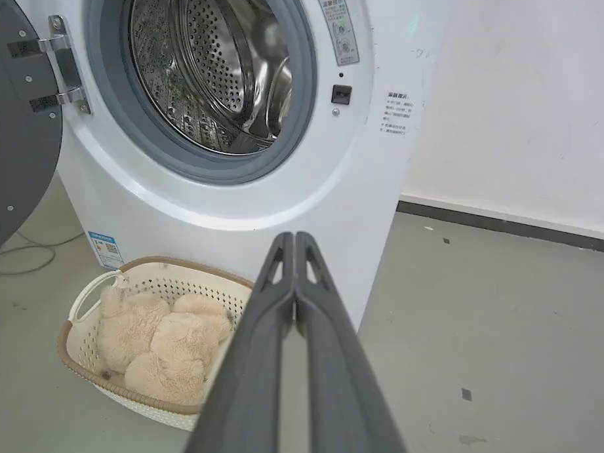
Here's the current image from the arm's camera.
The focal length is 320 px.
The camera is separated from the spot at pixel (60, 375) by 56.8 centimeters.
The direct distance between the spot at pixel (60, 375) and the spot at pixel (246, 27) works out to 81.4 centimeters.
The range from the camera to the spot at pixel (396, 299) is 77.1 centimeters.
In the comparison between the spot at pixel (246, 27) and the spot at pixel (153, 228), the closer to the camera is the spot at pixel (153, 228).
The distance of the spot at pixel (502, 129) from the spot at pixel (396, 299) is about 50.6 centimeters.
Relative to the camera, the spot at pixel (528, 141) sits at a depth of 82.3 centimeters.
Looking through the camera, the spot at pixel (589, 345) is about 69.7 centimeters away.
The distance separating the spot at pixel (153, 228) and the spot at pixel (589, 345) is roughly 94.5 centimeters.
